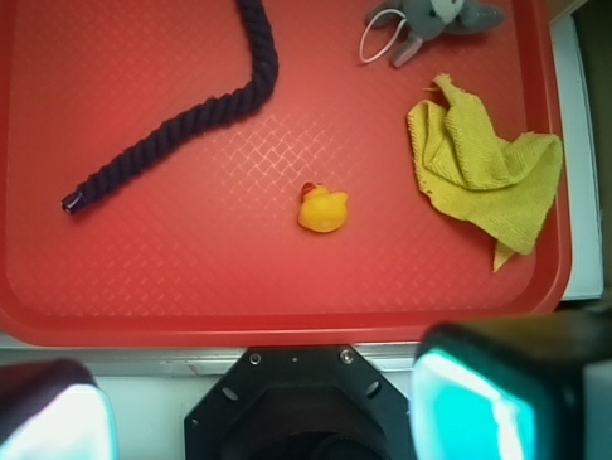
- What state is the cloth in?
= Crumpled and loosely folded
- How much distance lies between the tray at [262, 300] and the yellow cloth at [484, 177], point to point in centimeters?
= 17.1
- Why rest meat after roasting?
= Resting helps the meat keep its juices when it is cut.
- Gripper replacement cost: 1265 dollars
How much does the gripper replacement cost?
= The gripper replacement costs 1265 dollars.
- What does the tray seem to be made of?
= The tray seems to be made of plastic.
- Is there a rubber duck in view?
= Yes, there is a small rubber duck in view.
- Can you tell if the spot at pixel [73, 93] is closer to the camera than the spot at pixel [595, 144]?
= Yes
